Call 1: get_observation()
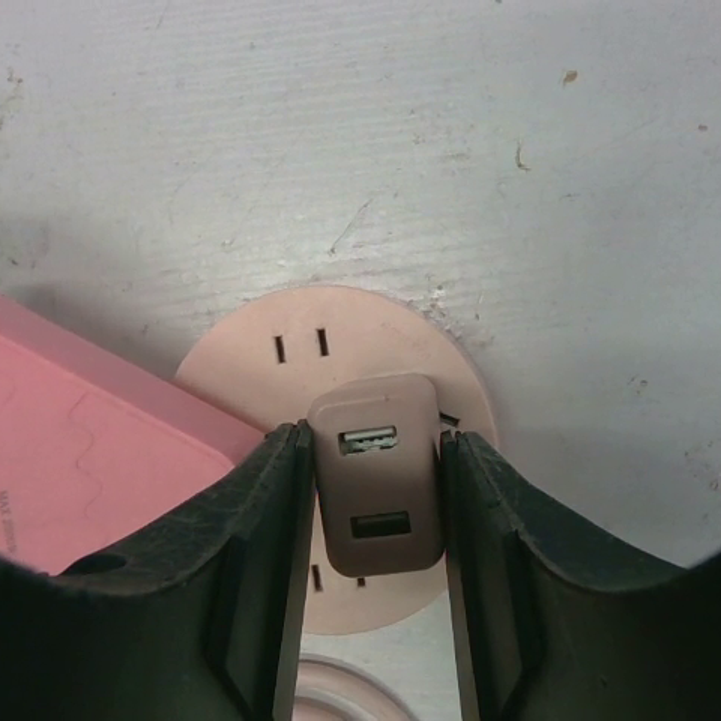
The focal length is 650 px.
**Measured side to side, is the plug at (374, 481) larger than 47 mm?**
nope

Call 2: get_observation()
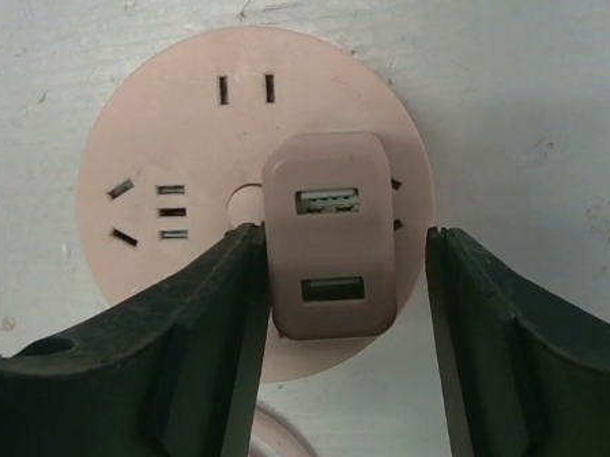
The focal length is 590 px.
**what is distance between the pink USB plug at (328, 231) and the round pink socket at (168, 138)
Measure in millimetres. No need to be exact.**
59

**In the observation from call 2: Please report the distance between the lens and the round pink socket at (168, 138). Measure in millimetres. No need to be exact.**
162

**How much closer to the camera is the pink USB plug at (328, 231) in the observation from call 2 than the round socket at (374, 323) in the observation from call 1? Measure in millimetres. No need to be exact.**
63

